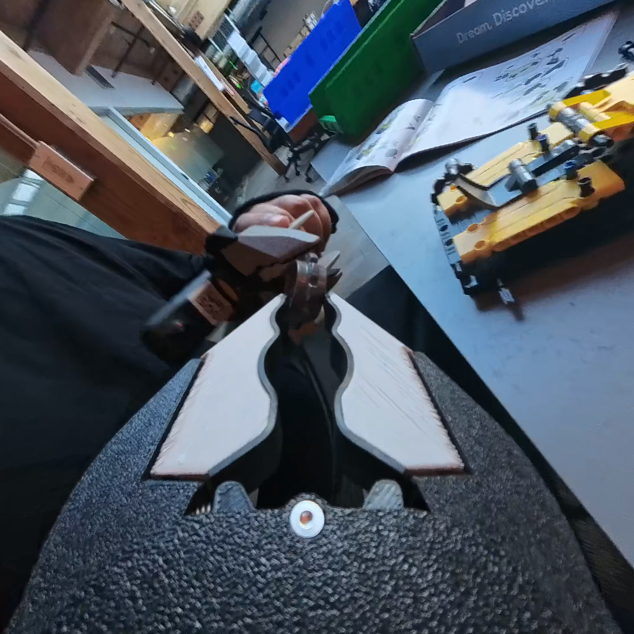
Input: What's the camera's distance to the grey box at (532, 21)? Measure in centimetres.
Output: 32.5 cm
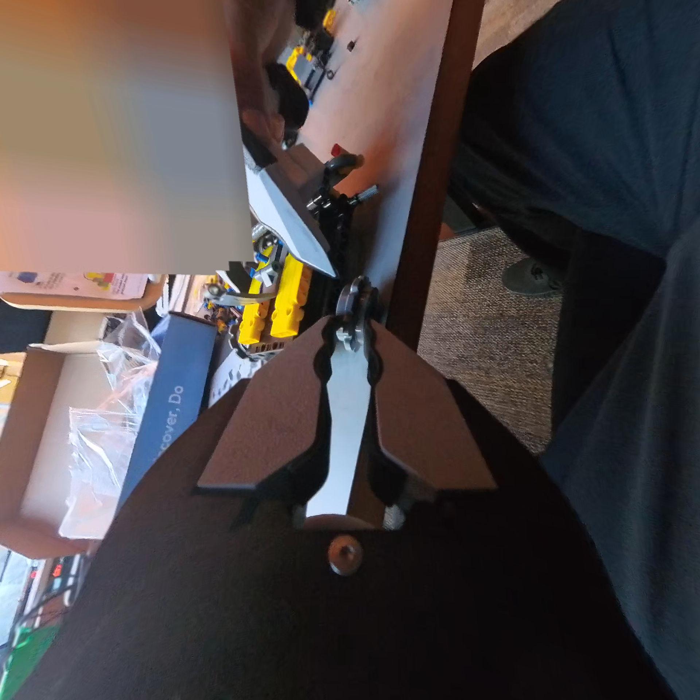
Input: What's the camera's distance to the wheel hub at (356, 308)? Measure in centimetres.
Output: 14.4 cm
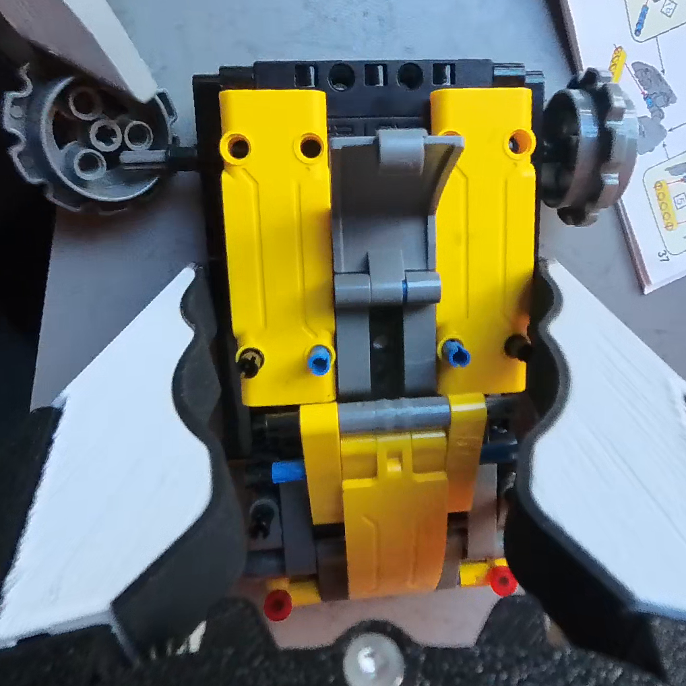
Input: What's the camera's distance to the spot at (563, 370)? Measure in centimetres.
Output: 9.4 cm
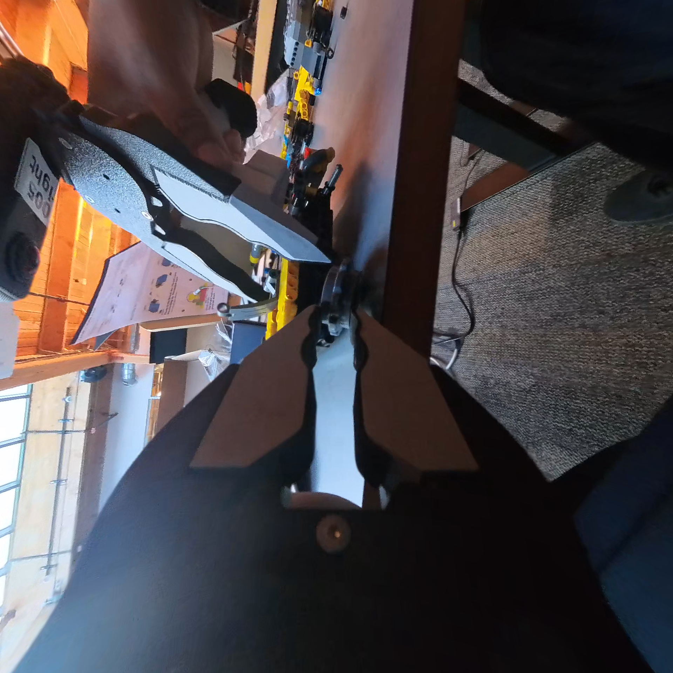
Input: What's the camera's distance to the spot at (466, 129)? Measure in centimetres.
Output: 64.0 cm
